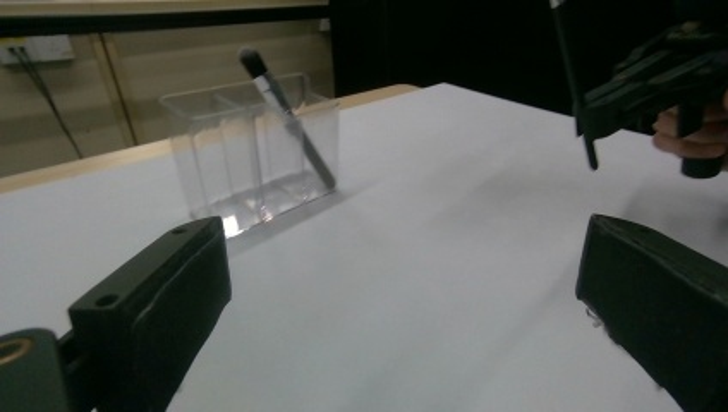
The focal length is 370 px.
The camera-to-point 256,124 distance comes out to 27 centimetres.
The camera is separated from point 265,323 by 23 centimetres.
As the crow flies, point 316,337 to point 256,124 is 15 centimetres.
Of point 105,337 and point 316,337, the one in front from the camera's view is point 105,337.
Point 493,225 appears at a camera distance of 32 centimetres.
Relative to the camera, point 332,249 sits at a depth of 29 centimetres.
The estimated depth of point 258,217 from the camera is 31 centimetres.
